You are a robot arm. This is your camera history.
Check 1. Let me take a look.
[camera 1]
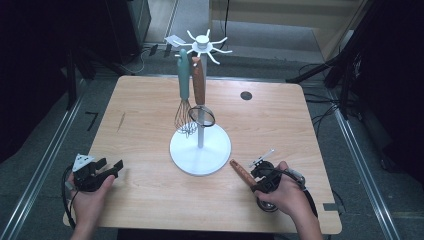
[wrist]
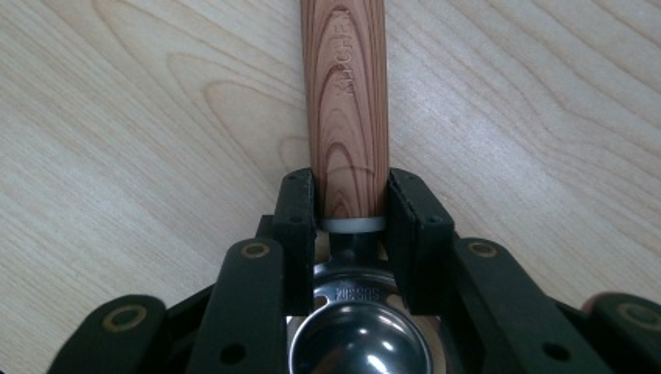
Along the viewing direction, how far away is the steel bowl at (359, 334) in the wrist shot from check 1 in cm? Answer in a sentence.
The camera is separated from the steel bowl at (359, 334) in the wrist shot from check 1 by 8.4 cm.
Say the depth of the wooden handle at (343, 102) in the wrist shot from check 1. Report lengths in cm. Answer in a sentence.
The wooden handle at (343, 102) in the wrist shot from check 1 sits 8.5 cm from the camera.
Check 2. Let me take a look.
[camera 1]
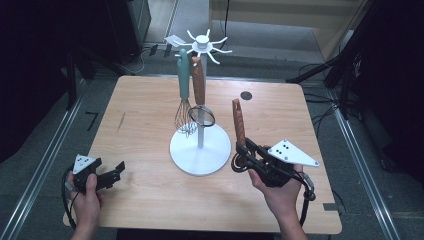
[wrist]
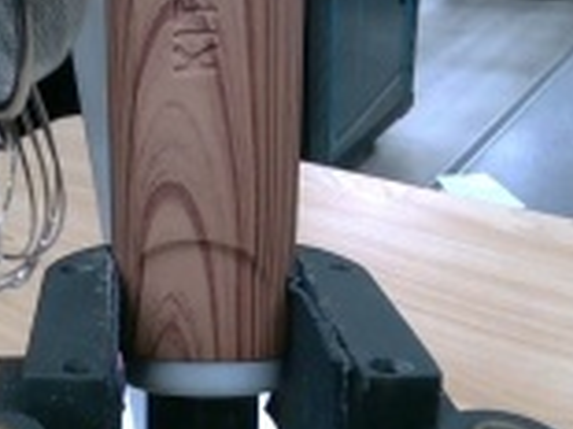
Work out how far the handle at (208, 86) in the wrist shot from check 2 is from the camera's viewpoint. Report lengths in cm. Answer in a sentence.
Relative to the camera, the handle at (208, 86) in the wrist shot from check 2 sits at a depth of 9.5 cm.
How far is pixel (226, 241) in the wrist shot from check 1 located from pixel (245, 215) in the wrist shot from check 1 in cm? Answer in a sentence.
The direct distance between pixel (226, 241) in the wrist shot from check 1 and pixel (245, 215) in the wrist shot from check 1 works out to 1.1 cm.
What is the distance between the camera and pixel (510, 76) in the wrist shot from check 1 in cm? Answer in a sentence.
The range from the camera to pixel (510, 76) in the wrist shot from check 1 is 10.5 cm.
